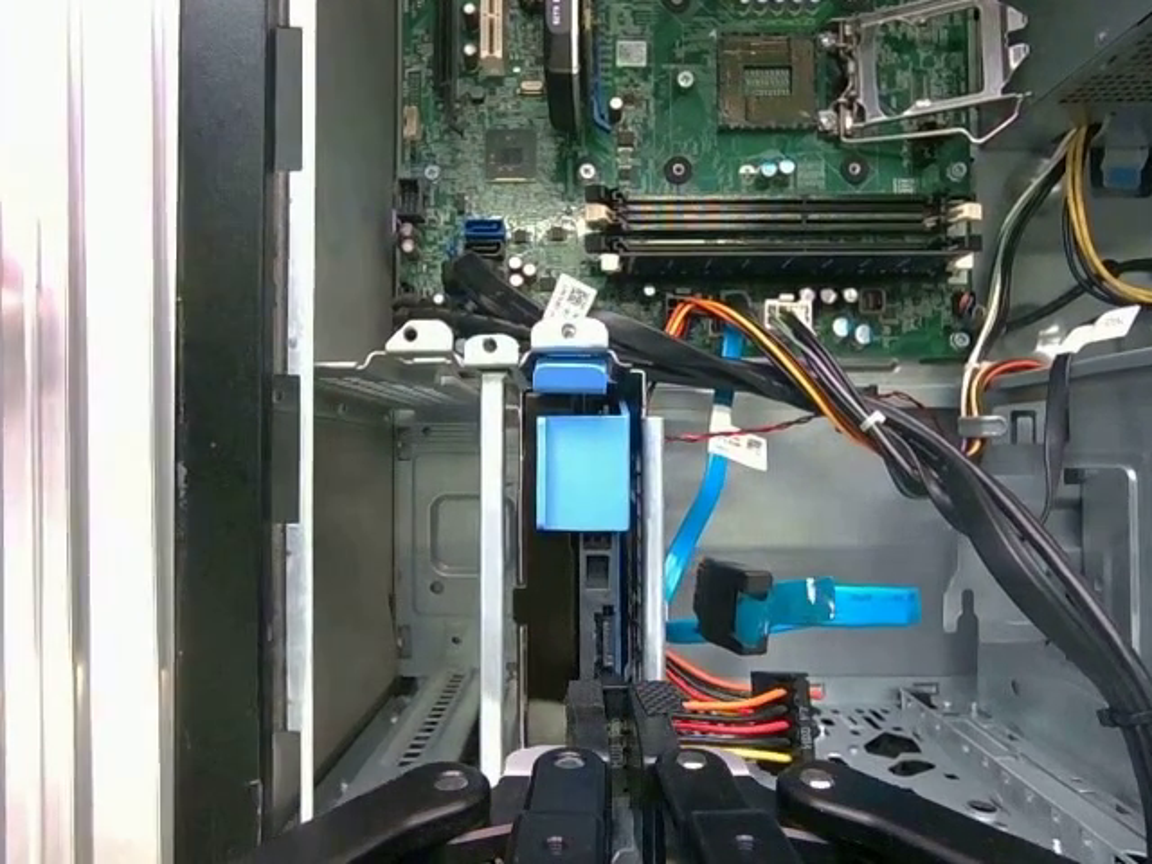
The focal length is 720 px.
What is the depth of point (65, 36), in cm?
32.9
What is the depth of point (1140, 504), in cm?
21.2
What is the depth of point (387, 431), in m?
0.306
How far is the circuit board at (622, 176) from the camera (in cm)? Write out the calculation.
True span ≈ 24.3 cm
Endpoints: (401, 173), (970, 181)
Span in pixels = √((970 - 401)² + (181 - 173)²) = 569 px
Depth = focal length · true span / span in pixels = 720 · 24.3 / 569 = 30.7 cm
